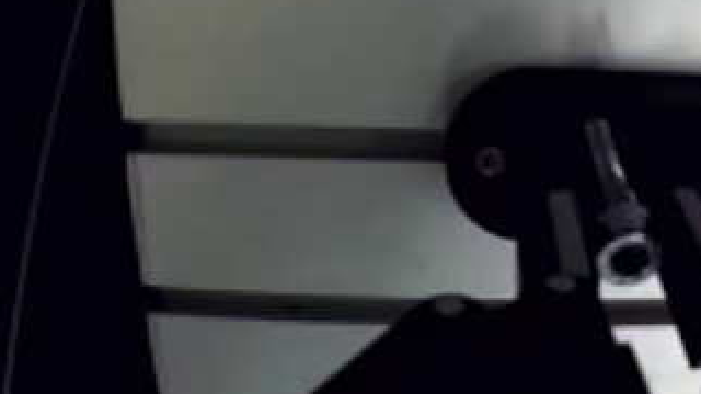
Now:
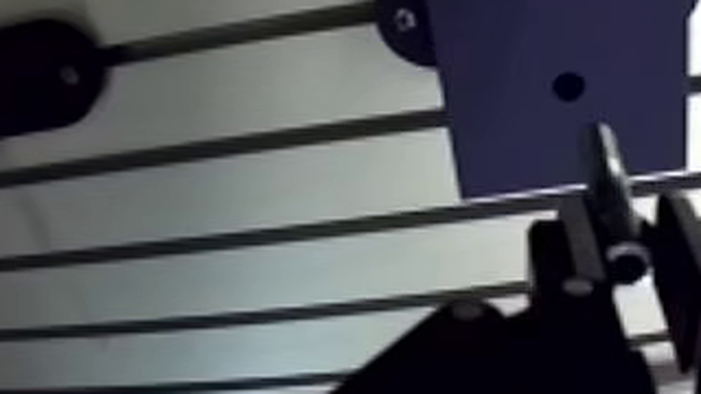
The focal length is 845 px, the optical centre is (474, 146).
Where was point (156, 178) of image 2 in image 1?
out of view
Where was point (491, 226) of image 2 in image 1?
out of view
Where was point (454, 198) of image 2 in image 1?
out of view
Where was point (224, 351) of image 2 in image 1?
out of view
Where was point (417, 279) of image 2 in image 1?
out of view
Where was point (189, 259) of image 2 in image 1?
out of view
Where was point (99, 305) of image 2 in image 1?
out of view
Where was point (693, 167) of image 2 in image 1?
out of view
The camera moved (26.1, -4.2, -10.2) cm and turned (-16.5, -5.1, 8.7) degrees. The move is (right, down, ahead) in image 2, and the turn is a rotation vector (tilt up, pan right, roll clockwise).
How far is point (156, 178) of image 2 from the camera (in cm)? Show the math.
In image 1: out of view, so can't triangulate
Estimated depth ≈ 34.6 cm
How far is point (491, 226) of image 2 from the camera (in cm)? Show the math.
In image 1: out of view, so can't triangulate
Estimated depth ≈ 37.0 cm
